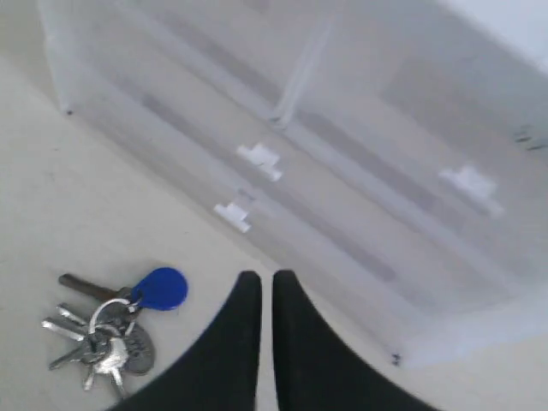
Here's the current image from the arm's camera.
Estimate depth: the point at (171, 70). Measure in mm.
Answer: 238
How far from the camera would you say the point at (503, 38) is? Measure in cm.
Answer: 12.8
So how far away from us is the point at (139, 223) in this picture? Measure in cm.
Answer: 33.2
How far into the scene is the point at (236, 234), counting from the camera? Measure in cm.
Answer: 34.7
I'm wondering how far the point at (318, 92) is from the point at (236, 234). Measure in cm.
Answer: 18.6
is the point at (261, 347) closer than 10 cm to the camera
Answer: yes
